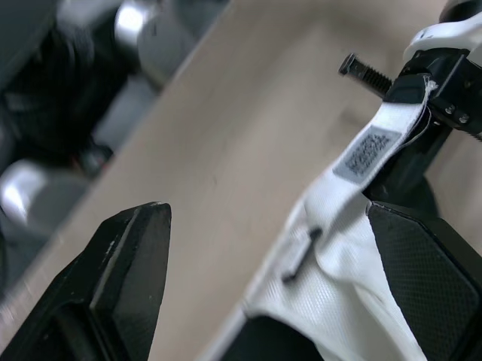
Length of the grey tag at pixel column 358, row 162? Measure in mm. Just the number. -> 37
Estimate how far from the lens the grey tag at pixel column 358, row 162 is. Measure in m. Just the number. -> 0.178
